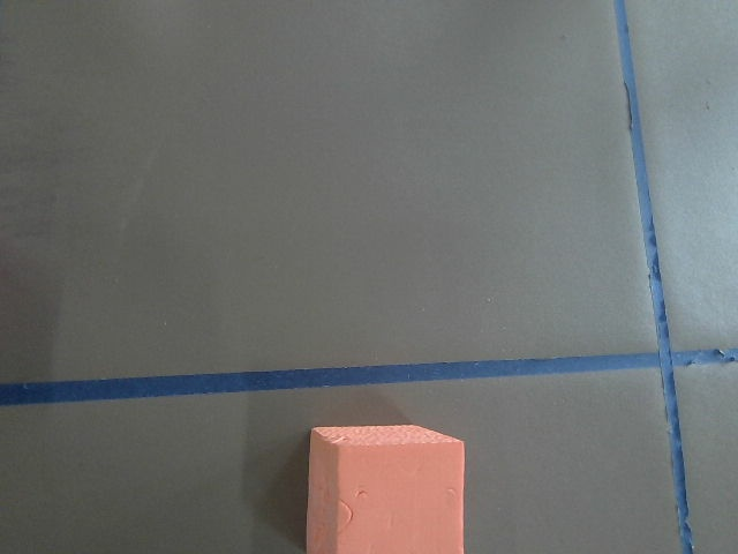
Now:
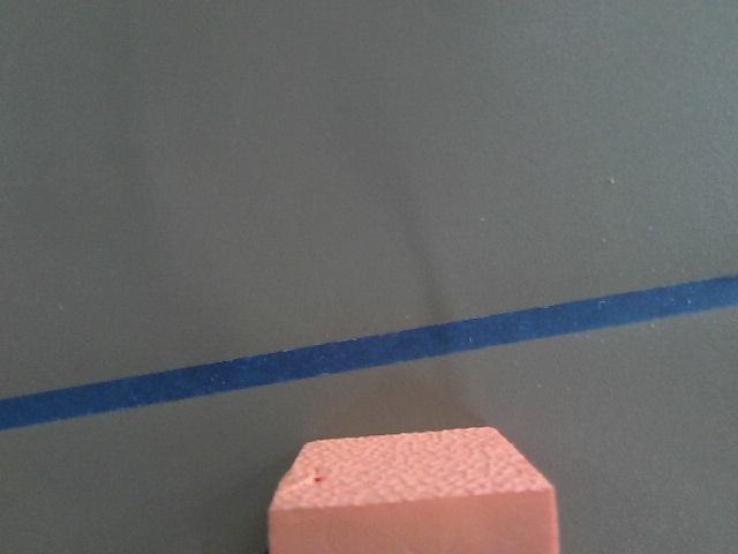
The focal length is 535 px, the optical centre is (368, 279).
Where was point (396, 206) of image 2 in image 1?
[378, 294]
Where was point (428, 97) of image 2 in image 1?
[403, 236]
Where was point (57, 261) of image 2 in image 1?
[166, 293]
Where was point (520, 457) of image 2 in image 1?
[441, 434]
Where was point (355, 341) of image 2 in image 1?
[346, 368]
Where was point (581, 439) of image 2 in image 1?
[459, 437]
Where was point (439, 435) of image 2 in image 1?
[389, 427]
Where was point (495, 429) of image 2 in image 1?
[419, 426]
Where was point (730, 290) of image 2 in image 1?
[537, 366]
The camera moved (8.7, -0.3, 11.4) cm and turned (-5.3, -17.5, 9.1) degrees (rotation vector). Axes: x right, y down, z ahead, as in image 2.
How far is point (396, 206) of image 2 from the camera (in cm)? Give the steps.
Same point in image 1: (378, 294)
Lens distortion: small
With the camera's turn undone = (378, 294) rotated by (5.3, 17.5, -9.1) degrees = (546, 228)
Shift in x = 546 − 396 = 150 px
Pixels from centre = 546 − 368 = 178 px
Depth = (focal length × move right − pixels from centre × move ahead) ÷ shift = (535 × 8.7 − 178 × 11.4) ÷ 150 = (4654.5 − 2029.2) ÷ 150 = 2625.3 ÷ 150 = 17.5 cm
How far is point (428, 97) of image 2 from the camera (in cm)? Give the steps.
Same point in image 1: (403, 236)
Lens distortion: small
With the camera's turn undone = (403, 236) rotated by (5.3, 17.5, -9.1) degrees = (565, 162)
Shift in x = 565 − 428 = 137 px
Pixels from centre = 565 − 368 = 197 px
Depth = (focal length × move right − pixels from centre × move ahead) ÷ shift = (535 × 8.7 − 197 × 11.4) ÷ 137 = (4654.5 − 2245.8) ÷ 137 = 2408.7 ÷ 137 = 17.6 cm
